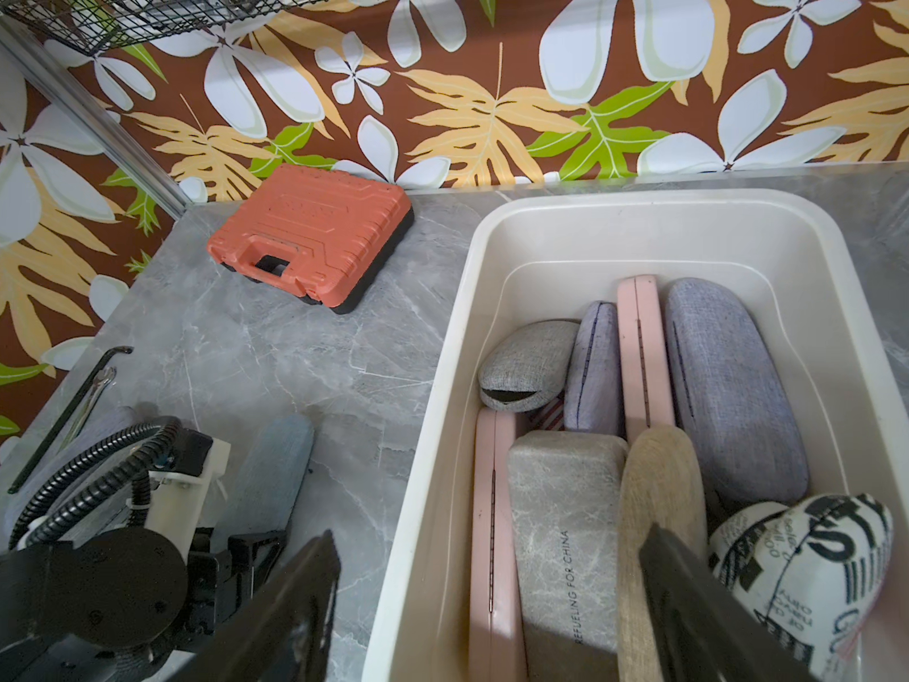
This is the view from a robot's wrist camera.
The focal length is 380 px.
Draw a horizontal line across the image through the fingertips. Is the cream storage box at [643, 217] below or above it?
Above.

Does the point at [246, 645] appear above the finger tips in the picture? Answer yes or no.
No.

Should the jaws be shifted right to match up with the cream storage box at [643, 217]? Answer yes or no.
Yes.

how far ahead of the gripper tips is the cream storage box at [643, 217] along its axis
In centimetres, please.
Roughly 22.2 centimetres.

